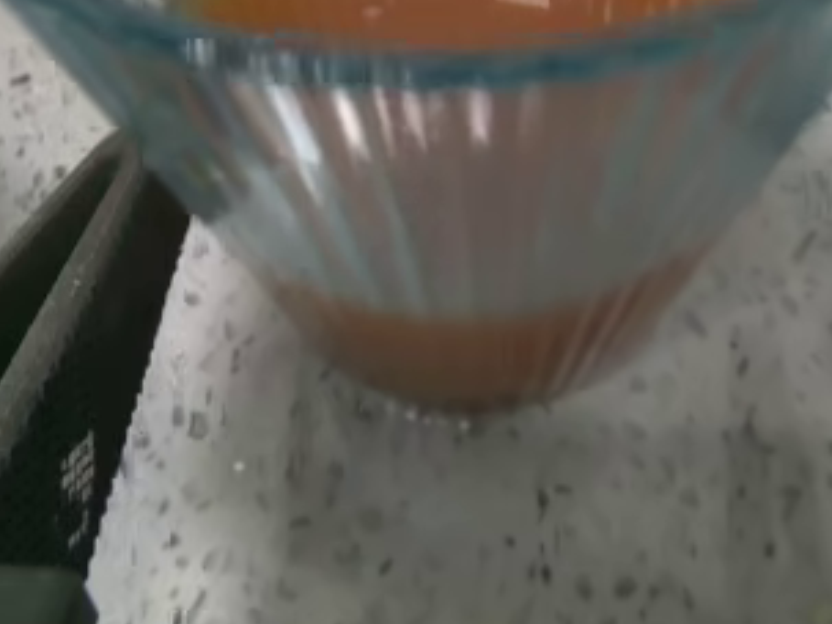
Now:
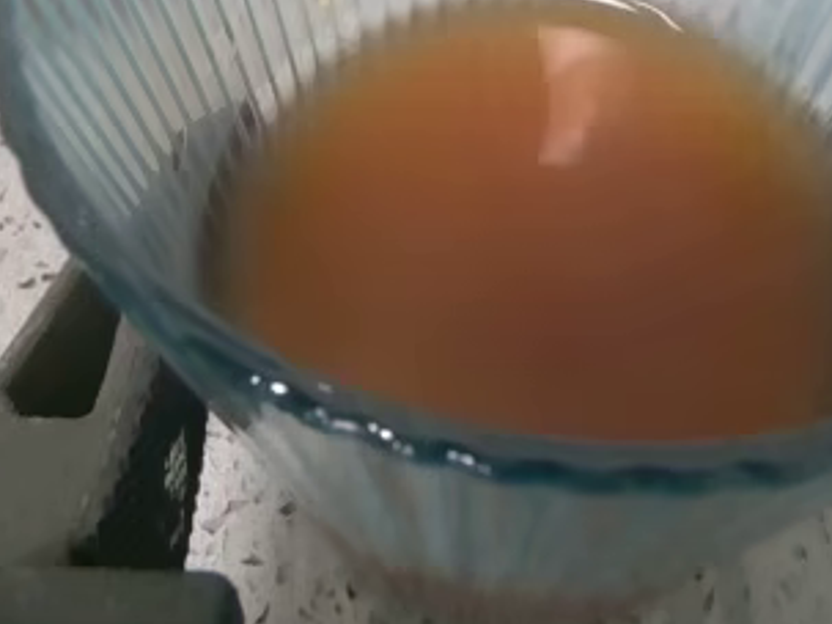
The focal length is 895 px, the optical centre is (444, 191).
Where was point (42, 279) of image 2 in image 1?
hidden
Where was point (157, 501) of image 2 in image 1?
on the gripper
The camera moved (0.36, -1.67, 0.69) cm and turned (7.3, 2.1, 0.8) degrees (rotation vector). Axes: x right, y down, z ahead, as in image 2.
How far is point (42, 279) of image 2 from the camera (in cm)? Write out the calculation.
Match in image 1: hidden, so can't triangulate
Estimated depth ≈ 17.0 cm
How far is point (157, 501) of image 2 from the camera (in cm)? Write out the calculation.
Match in image 1: it moves with the camera, so can't triangulate
Estimated depth ≈ 8.3 cm
